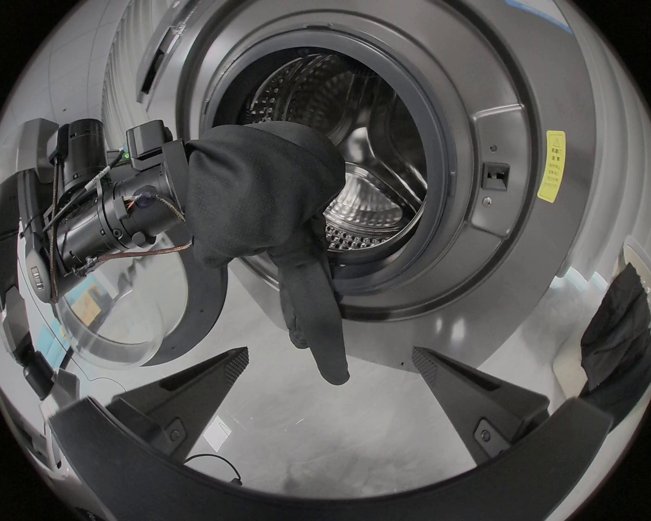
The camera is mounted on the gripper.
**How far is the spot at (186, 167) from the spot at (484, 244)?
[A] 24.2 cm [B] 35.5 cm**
A

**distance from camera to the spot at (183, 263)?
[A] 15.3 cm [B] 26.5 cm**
B

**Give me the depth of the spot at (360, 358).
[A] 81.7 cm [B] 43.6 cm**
B

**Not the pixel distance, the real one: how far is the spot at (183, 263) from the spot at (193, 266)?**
2.0 cm

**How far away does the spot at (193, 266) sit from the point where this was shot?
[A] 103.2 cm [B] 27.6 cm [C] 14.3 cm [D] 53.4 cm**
B

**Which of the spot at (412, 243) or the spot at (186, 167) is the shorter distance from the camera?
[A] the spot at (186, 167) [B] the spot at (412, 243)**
A

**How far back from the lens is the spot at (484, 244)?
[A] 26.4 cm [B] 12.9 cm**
B

